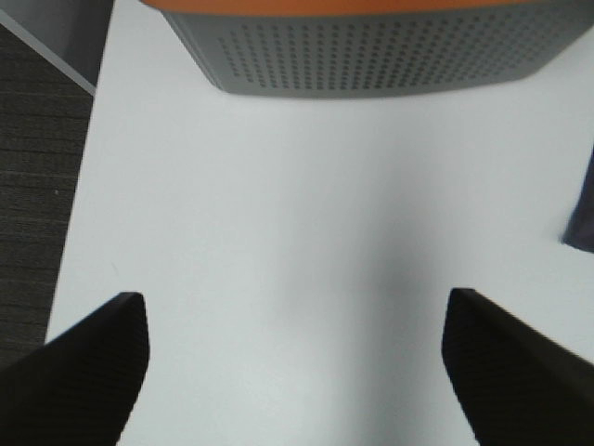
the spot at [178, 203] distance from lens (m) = 0.442
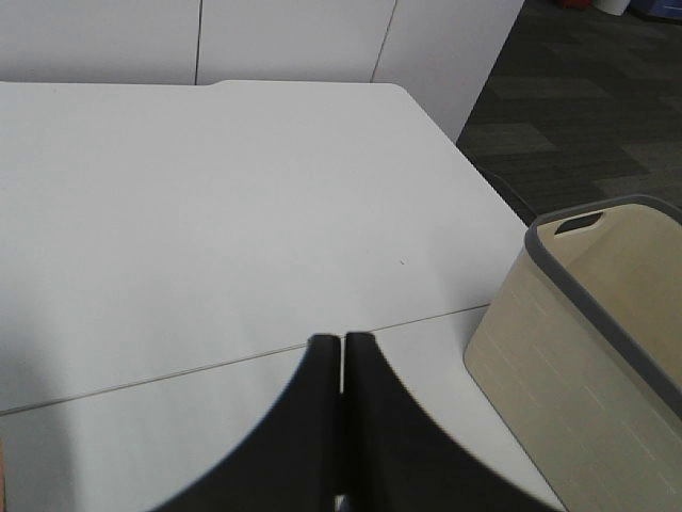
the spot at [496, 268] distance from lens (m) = 0.803
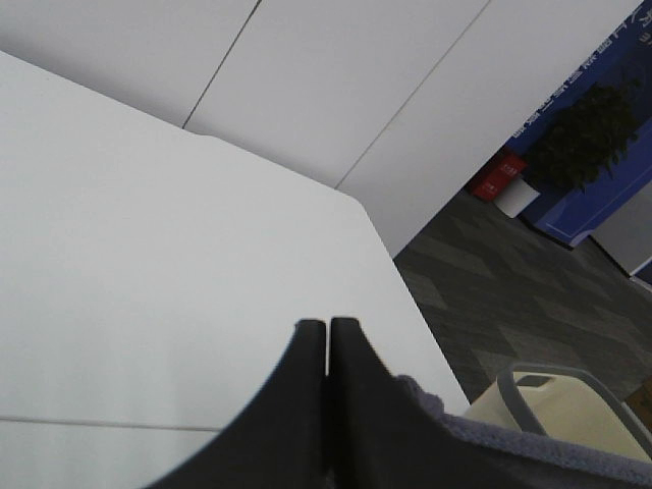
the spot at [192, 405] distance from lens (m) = 0.511
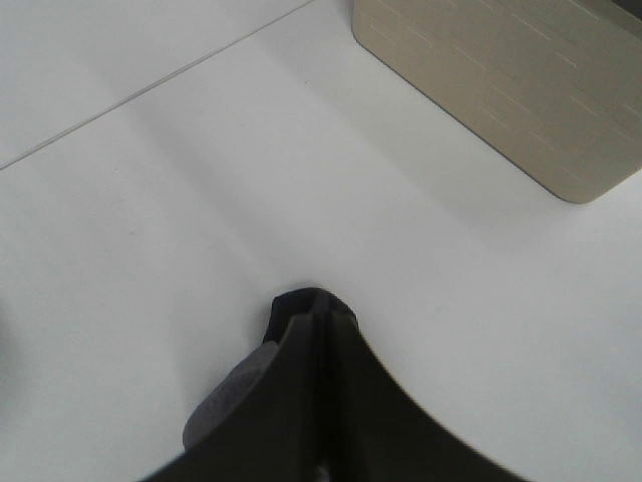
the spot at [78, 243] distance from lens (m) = 0.428
